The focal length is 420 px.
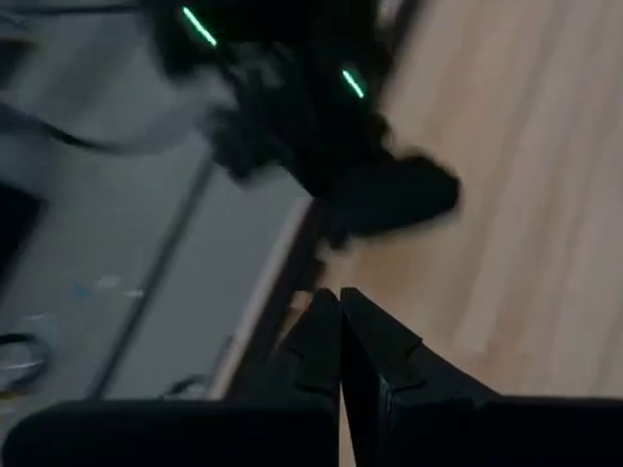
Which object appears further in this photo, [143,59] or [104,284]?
[143,59]

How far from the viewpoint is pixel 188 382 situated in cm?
134.8

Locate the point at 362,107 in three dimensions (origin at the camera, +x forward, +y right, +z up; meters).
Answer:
(0.241, 0.029, 0.072)

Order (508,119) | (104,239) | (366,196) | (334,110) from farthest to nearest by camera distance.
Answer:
(104,239)
(508,119)
(334,110)
(366,196)

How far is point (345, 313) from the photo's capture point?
0.292 ft

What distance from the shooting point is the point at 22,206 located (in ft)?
6.40

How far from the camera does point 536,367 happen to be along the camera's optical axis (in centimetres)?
28.3

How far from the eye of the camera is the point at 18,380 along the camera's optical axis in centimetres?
160.2

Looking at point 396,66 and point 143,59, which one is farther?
point 143,59

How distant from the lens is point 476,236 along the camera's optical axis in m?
0.33

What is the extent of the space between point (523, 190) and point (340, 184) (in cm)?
18.8

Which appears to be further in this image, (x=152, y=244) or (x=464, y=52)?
(x=152, y=244)

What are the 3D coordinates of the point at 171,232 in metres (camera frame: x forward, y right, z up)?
(1.627, -0.550, 0.003)

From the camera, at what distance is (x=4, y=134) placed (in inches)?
96.88

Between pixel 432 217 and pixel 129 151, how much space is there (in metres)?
1.99

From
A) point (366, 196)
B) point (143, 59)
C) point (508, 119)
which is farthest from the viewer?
point (143, 59)

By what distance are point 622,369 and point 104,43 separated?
282.6cm

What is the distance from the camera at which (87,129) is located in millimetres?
2141

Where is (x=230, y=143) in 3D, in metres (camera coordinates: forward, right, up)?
(0.225, -0.044, 0.049)

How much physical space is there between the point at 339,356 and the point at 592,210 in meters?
0.30

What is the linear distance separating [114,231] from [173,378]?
737 millimetres

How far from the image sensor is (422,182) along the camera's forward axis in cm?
20.9

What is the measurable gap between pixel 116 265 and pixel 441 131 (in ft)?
5.30
